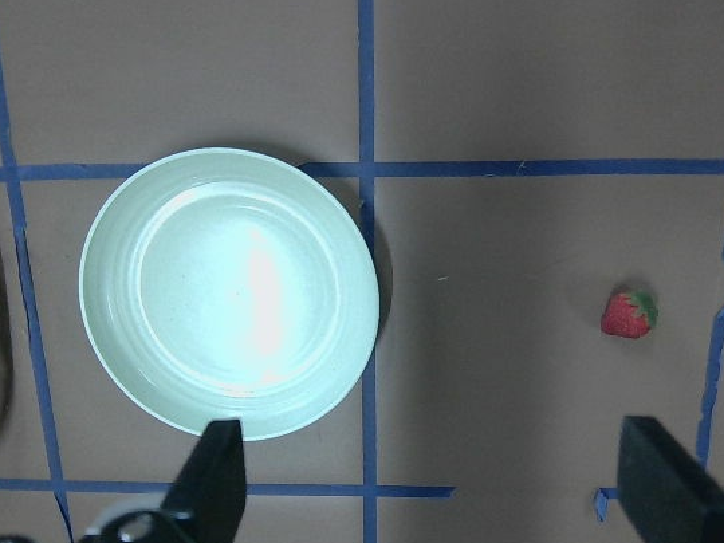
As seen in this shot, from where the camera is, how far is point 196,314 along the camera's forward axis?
17.05 inches

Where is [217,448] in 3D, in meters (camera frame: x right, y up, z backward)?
(-0.029, -0.036, -0.128)

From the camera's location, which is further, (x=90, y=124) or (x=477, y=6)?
(x=90, y=124)

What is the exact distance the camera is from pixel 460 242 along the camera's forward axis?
0.41 meters

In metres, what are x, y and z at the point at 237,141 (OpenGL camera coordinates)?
(-0.080, 0.084, -0.410)

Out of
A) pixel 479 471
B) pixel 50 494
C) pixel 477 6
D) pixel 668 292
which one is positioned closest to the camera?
pixel 477 6

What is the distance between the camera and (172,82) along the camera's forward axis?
1.328 ft

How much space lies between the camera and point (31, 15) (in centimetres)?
40.2

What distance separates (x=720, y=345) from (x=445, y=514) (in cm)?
22.9

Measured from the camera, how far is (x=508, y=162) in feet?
1.31

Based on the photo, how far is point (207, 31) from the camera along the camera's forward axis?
1.298 feet

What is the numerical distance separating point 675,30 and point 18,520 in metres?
0.58

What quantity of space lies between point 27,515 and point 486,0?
49.8cm

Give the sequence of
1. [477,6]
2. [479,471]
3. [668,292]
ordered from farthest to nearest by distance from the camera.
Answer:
1. [479,471]
2. [668,292]
3. [477,6]

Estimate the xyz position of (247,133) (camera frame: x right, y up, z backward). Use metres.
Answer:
(-0.074, 0.089, -0.408)

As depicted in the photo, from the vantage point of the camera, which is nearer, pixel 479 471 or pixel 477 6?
pixel 477 6

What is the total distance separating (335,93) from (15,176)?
0.728 feet

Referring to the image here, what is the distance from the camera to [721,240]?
0.40 m

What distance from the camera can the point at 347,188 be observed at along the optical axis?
41.1 cm

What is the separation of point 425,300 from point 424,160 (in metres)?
0.09

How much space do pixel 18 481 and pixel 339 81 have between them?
0.38m

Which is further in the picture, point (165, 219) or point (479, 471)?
point (479, 471)

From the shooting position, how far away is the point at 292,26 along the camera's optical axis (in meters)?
0.39
